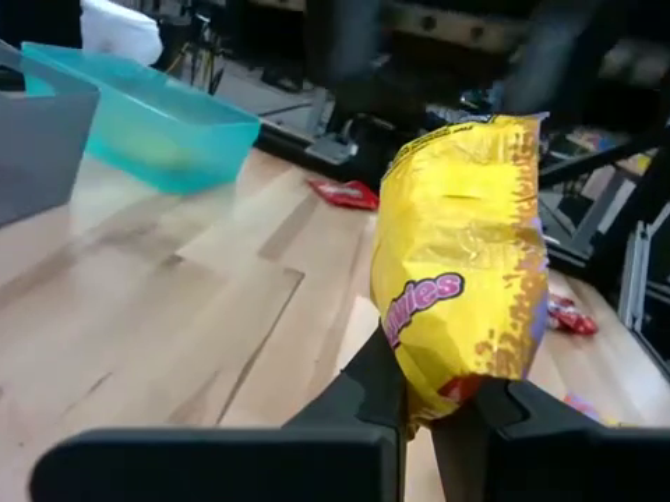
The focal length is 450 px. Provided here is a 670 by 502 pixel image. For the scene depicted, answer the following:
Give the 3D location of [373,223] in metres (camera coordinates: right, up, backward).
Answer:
(0.045, 0.031, -0.516)

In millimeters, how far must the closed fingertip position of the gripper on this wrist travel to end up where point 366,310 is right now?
237

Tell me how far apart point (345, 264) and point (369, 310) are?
0.219 ft

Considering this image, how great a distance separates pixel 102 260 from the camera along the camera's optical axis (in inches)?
11.45

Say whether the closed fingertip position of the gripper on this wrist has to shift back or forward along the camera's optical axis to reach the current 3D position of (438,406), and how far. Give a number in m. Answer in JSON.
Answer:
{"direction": "back", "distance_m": 0.038}

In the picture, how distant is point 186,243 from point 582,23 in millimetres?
286

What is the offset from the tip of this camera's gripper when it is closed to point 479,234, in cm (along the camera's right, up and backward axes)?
(0.4, 2.3, 3.4)

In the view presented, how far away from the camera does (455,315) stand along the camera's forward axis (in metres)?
0.068

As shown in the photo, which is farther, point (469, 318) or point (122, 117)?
point (122, 117)

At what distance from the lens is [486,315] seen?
2.64 inches

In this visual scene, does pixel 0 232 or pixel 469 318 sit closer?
pixel 469 318

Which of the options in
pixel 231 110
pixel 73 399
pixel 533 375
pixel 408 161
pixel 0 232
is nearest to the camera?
pixel 408 161

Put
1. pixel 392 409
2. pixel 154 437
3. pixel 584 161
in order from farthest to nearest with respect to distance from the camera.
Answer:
pixel 584 161 → pixel 392 409 → pixel 154 437

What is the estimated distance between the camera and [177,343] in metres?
0.248

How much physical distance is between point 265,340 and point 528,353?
0.728ft

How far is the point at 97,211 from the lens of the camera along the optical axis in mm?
342

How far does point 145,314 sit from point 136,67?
0.362 meters

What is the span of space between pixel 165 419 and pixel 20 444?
0.051 m

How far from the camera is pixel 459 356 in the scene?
6.5 cm

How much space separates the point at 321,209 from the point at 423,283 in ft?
1.404

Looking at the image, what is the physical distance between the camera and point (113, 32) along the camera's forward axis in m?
3.095

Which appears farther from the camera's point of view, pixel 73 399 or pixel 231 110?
pixel 231 110

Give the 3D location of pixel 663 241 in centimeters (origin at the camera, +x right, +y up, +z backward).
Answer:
(180.4, 5.0, -231.7)

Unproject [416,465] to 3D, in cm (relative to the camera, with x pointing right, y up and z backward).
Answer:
(4.2, -10.9, -22.5)

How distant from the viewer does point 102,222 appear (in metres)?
0.330

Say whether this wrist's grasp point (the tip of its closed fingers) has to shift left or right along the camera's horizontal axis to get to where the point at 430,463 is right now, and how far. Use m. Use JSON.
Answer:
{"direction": "right", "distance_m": 0.030}

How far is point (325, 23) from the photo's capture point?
0.164 m
